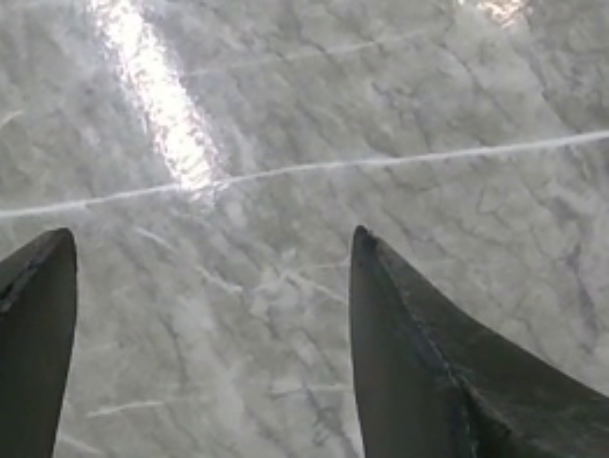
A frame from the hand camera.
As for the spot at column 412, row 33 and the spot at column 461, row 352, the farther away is the spot at column 412, row 33.
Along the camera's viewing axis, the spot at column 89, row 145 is 34 cm out.
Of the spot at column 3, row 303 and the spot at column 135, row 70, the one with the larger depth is the spot at column 135, row 70.
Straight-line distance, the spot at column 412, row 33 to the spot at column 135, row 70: 10 cm.
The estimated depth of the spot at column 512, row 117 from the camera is 30 cm.
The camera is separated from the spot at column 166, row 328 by 33 cm.
